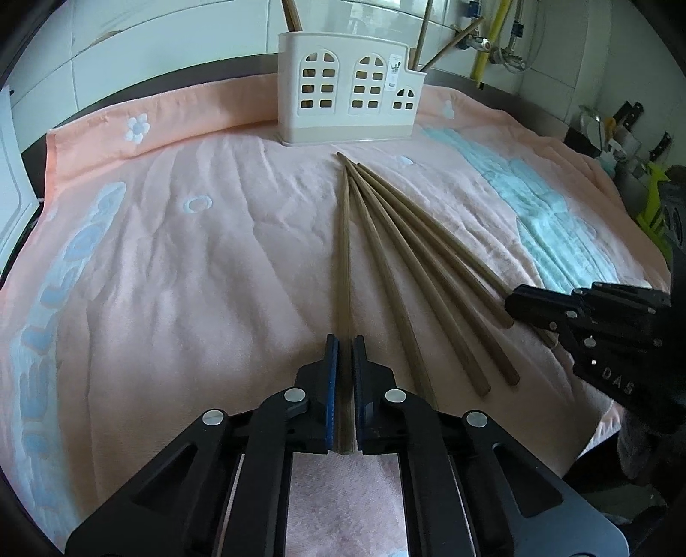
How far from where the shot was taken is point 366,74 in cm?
24.0

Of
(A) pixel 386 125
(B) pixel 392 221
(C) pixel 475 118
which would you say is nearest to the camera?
(B) pixel 392 221

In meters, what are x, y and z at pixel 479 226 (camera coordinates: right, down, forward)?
(0.117, -0.044, 0.208)

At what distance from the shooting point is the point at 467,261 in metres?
0.18

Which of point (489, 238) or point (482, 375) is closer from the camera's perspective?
point (482, 375)

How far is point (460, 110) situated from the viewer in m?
0.44

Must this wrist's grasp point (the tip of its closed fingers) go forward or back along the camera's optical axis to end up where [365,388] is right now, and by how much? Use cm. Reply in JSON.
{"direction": "back", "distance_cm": 5.2}

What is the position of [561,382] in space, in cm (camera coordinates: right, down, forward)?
(13.7, 6.7, 11.5)

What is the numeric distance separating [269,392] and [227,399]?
20 millimetres

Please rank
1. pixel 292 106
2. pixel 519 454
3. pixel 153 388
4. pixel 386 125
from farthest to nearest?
pixel 386 125
pixel 292 106
pixel 153 388
pixel 519 454

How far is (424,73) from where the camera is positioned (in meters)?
0.27

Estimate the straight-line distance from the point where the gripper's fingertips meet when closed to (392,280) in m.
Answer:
0.05

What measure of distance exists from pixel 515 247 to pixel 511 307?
0.08m

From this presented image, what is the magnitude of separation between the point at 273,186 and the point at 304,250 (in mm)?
87

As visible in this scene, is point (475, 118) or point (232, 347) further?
point (475, 118)

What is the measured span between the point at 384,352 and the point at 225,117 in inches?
14.42

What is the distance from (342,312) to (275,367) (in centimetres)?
4.6

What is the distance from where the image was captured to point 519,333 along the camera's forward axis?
0.14 metres

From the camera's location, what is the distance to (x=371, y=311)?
14.3cm

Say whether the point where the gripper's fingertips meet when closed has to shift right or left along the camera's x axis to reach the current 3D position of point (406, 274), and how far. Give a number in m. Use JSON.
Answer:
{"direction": "right", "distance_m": 0.039}

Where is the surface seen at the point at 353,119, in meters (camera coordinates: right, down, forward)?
(0.009, -0.194, 0.283)

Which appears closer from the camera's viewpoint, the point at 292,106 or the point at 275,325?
the point at 275,325

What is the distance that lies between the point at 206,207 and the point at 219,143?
0.503 feet

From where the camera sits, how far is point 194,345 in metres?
0.12

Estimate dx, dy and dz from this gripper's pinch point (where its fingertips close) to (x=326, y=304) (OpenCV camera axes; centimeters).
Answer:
(-1.0, -2.0, 1.2)

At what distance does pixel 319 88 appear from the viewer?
239mm

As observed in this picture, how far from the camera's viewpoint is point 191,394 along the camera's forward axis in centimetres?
10.0
